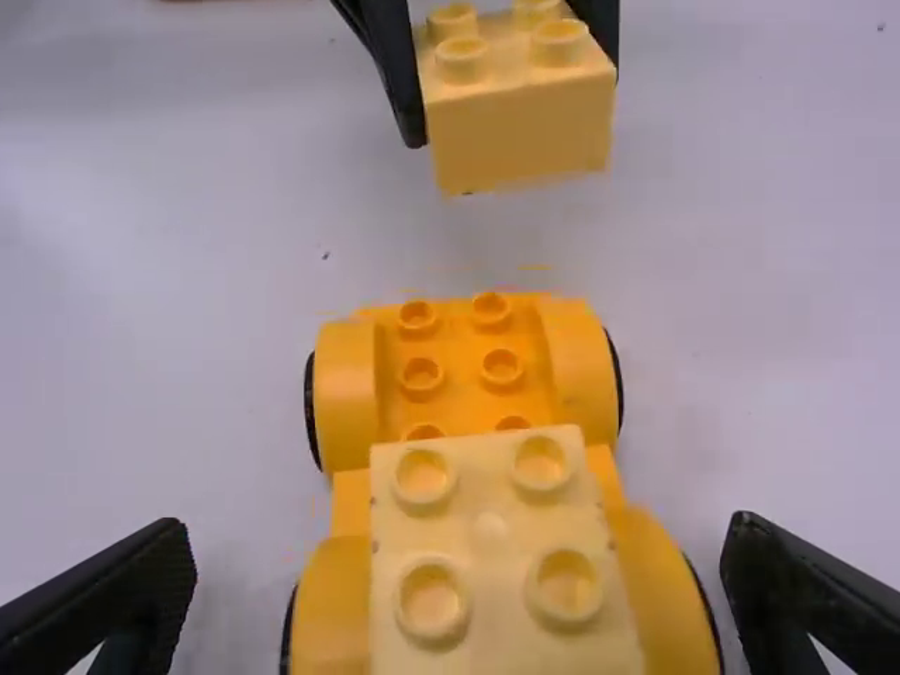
TCP lateral offset to the block at x=498, y=577: right: 5 mm
the block at x=498, y=577 distance to camera: 70 mm
